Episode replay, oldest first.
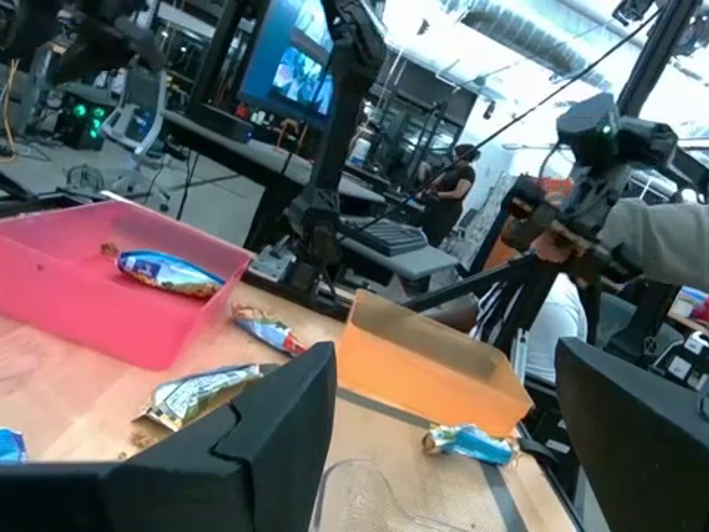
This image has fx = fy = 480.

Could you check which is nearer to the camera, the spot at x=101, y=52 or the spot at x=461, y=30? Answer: the spot at x=101, y=52
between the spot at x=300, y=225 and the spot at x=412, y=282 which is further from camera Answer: the spot at x=412, y=282
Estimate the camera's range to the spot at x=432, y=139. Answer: 444 centimetres
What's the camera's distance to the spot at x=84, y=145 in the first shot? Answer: 416 centimetres
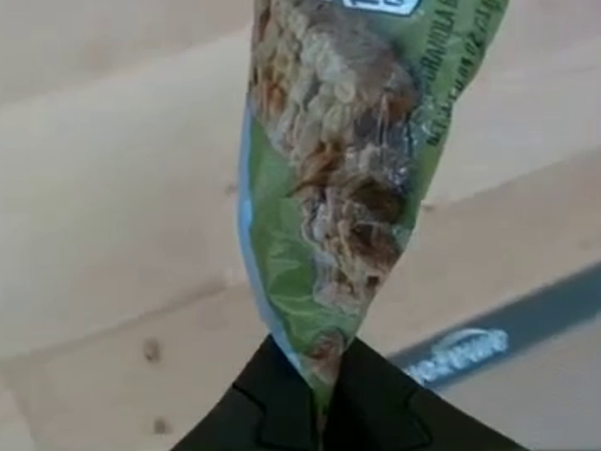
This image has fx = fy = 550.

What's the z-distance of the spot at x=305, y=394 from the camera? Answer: 7 centimetres
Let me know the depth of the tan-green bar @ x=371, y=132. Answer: 8 centimetres
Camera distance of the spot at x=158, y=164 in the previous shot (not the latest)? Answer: 380 centimetres
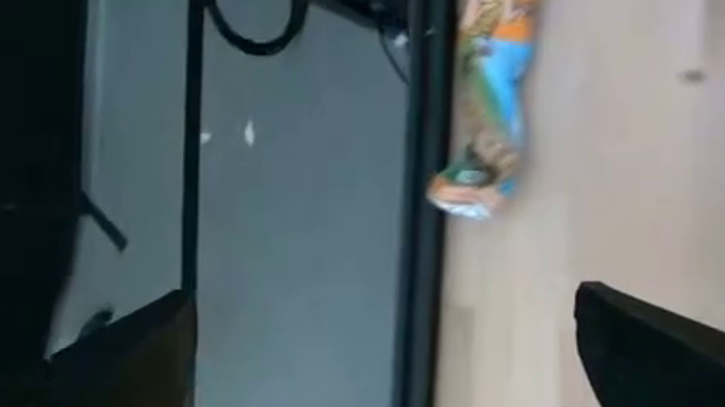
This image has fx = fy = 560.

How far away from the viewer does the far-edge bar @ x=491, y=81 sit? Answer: 27 centimetres
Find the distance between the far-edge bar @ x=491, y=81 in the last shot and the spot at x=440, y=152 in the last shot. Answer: 5 centimetres
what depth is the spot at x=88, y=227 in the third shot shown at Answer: 189 centimetres
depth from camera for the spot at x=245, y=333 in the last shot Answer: 152 centimetres
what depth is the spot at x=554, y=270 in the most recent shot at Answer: 28 centimetres
